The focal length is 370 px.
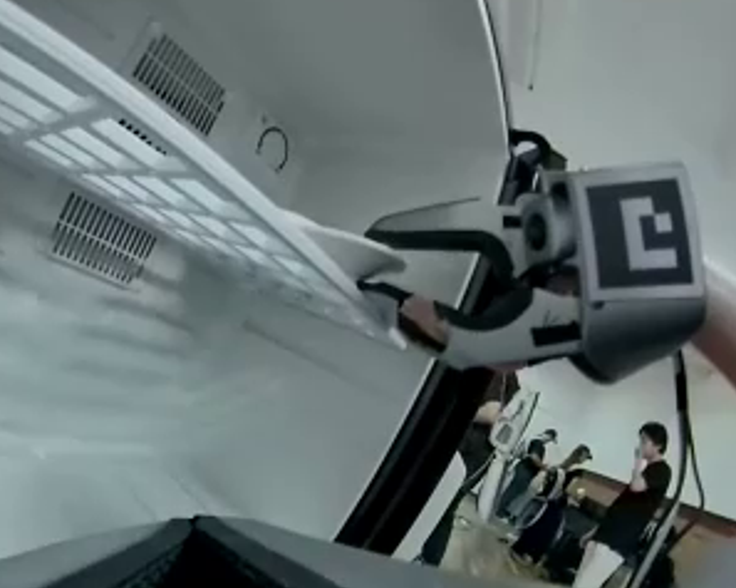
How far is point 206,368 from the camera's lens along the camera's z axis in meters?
0.365

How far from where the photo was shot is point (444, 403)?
32.1cm

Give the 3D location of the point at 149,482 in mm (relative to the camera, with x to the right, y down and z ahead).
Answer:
(-172, 162, 252)

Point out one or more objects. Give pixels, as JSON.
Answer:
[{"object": "white wire shelf", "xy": [83, 130]}]

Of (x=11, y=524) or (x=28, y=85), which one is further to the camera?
(x=11, y=524)

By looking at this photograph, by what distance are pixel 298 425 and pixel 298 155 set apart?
0.289 m

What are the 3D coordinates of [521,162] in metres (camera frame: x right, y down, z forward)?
(0.148, -0.120, 0.368)

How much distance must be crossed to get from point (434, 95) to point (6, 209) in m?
0.333

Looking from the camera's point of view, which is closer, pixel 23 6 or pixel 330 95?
pixel 23 6

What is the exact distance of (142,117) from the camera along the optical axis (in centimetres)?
8.1

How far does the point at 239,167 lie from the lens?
1.135 ft

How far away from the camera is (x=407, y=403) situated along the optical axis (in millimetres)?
312

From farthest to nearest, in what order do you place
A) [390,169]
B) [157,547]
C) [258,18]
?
[390,169] > [258,18] > [157,547]

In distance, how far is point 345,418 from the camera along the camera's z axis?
31.9cm

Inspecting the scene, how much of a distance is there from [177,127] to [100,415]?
0.966 feet

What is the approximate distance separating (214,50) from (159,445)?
389 millimetres

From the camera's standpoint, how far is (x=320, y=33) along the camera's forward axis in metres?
0.268

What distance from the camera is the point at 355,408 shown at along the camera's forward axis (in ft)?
1.053
